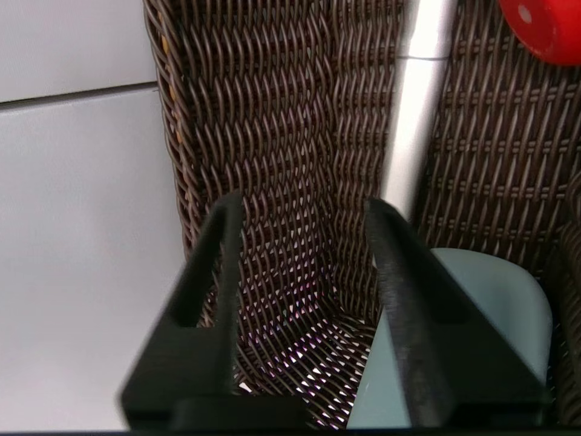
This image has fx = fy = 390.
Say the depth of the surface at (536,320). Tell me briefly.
The surface at (536,320) has a depth from the camera of 15.3cm.
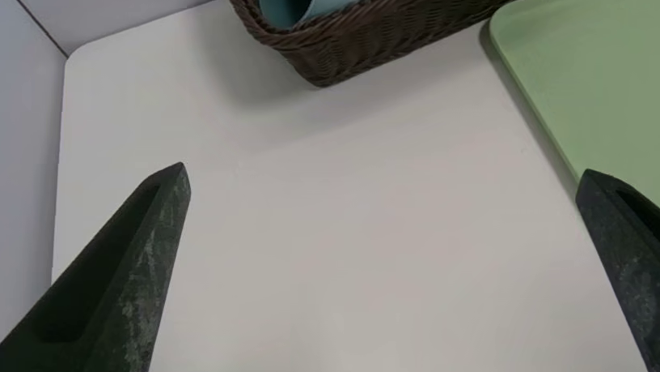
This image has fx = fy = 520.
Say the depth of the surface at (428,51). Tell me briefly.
The surface at (428,51) has a depth from the camera of 48.7cm.
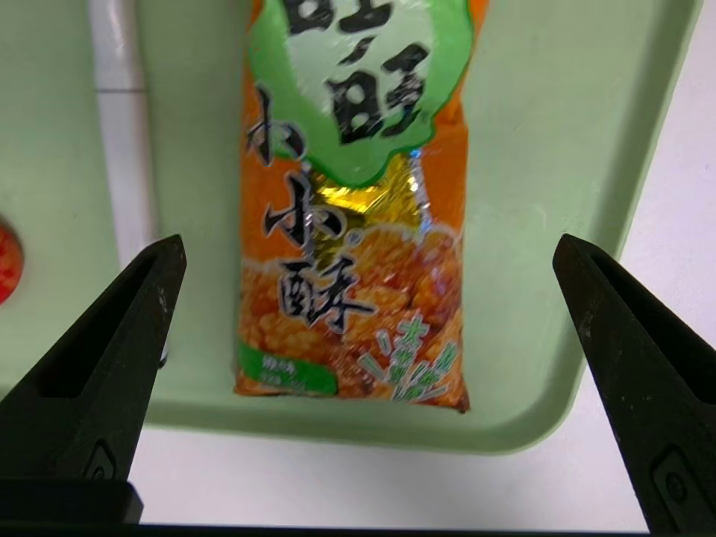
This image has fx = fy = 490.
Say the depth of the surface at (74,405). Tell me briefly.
The surface at (74,405) has a depth from the camera of 6.8cm.
